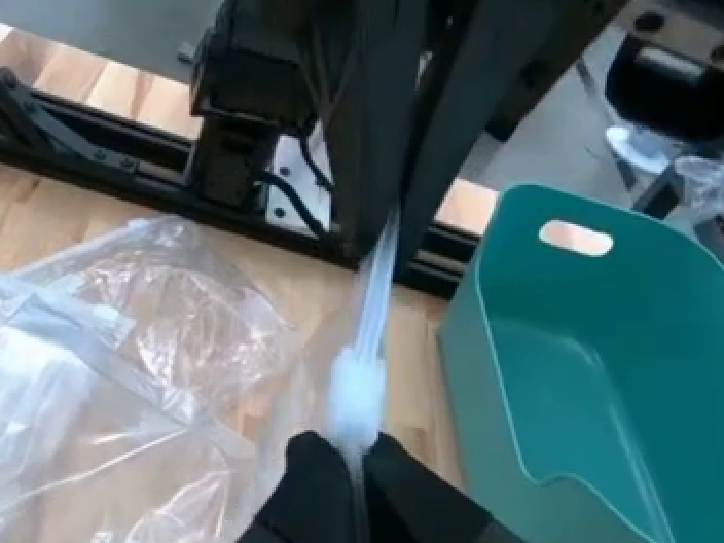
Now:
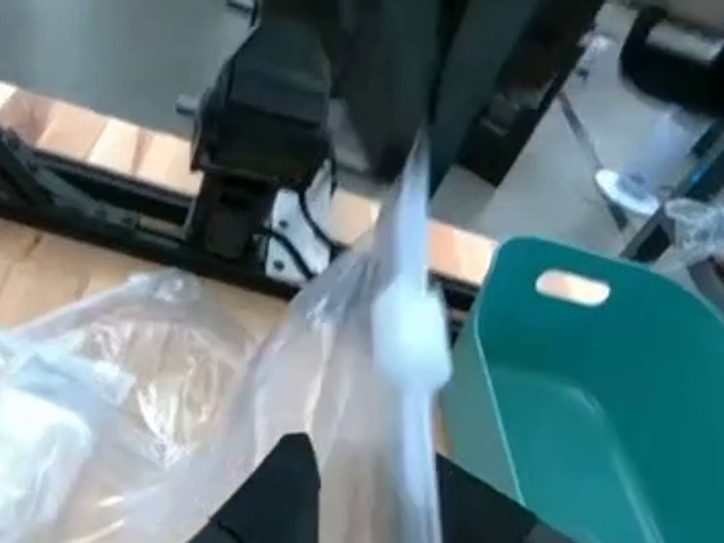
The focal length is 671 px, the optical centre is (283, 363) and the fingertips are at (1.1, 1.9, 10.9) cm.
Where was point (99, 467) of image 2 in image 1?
[97, 406]
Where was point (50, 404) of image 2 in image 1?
[48, 345]
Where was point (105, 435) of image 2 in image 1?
[104, 375]
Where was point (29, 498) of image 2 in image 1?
[28, 435]
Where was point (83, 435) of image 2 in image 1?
[81, 375]
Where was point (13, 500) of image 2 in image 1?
[12, 436]
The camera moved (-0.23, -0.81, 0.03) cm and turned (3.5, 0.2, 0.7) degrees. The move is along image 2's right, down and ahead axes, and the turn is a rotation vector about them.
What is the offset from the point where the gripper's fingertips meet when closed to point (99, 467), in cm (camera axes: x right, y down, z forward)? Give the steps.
Same point in image 1: (97, 406)
Lens distortion: small
Corrected for the turn = (97, 406) rotated by (-3.5, -0.2, -0.7) degrees = (94, 450)
Shift in y = 450 - 467 = -17 px
Pixels from centre = 450 - 363 = 87 px
Depth = (focal length × move down - pixels from centre × move ahead) / shift = (671 × (-0.81) - 87 × 0.03) / (-17) = (-543.51 - 2.61) / (-17) = -546.12 / (-17) = 32.1 cm
Right of the camera = (x - centre x) × depth / focal length = (99 - 283) × 32.1 / 671 = -8.8 cm
Down from the camera = (y - centre y) × depth / focal length = (467 - 363) × 32.1 / 671 = 5.0 cm
From the fingertips = (right, down, depth) - fingertips = (-8.8, 5.0, 32.1) - (1.1, 1.9, 10.9) = (-9.9, 3.1, 21.2) cm
Between the fingers? no
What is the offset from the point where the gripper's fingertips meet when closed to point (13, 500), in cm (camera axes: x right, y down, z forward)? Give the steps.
Same point in image 1: (12, 436)
Lens distortion: small
Corrected for the turn = (12, 436) rotated by (-3.5, -0.2, -0.7) degrees = (8, 481)
Shift in y = 481 - 500 = -19 px
Pixels from centre = 481 - 363 = 118 px
Depth = (focal length × move down - pixels from centre × move ahead) / shift = (671 × (-0.81) - 118 × 0.03) / (-19) = (-543.51 - 3.54) / (-19) = -547.05 / (-19) = 28.8 cm
Right of the camera = (x - centre x) × depth / focal length = (13 - 283) × 28.8 / 671 = -11.6 cm
Down from the camera = (y - centre y) × depth / focal length = (500 - 363) × 28.8 / 671 = 5.9 cm
From the fingertips = (right, down, depth) - fingertips = (-11.6, 5.9, 28.8) - (1.1, 1.9, 10.9) = (-12.7, 4.0, 17.9) cm
Between the fingers? no
